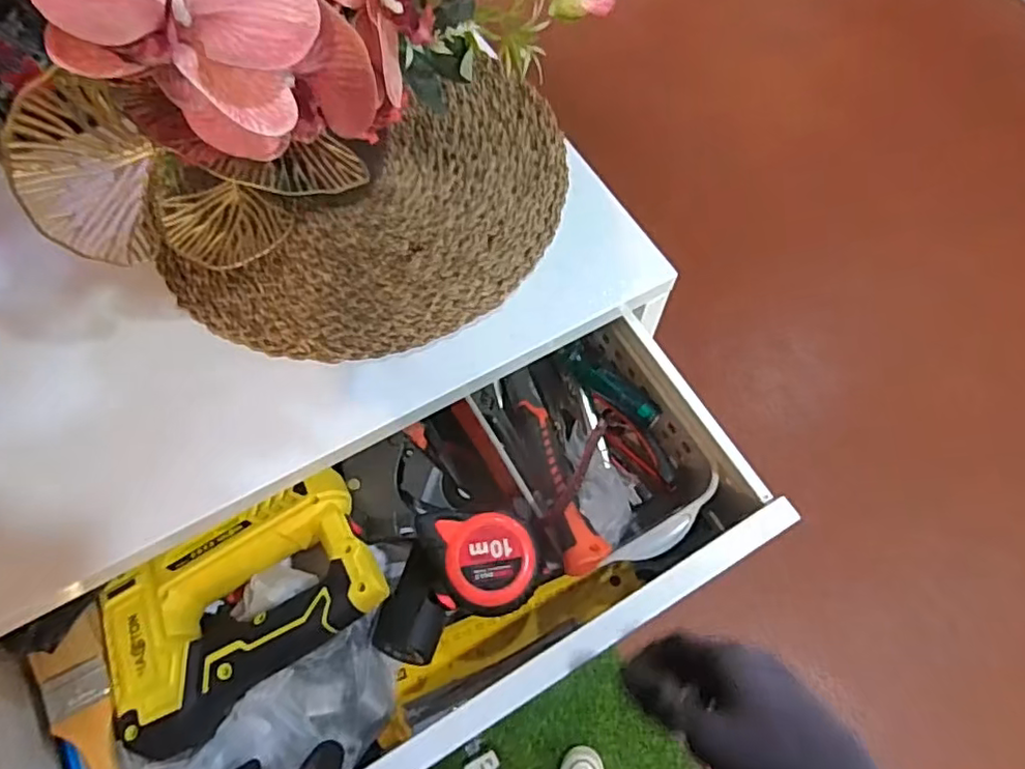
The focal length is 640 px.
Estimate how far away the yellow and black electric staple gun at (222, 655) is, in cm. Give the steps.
Opposite edges: (110, 687), (372, 551)
Physical size across the view ≈ 22.0 cm
Size in pixels = √((372 − 110)² + (687 − 551)²) = 295 px
Depth = focal length × physical size / size in pixels = 640 × 22.0 / 295 = 47.7 cm
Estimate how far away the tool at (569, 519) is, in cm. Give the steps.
Opposite edges: (518, 404), (595, 569)
Physical size across the view ≈ 14.3 cm
Size in pixels = √((595 − 518)² + (569 − 404)²) = 182 px
Depth = focal length × physical size / size in pixels = 640 × 14.3 / 182 = 50.3 cm
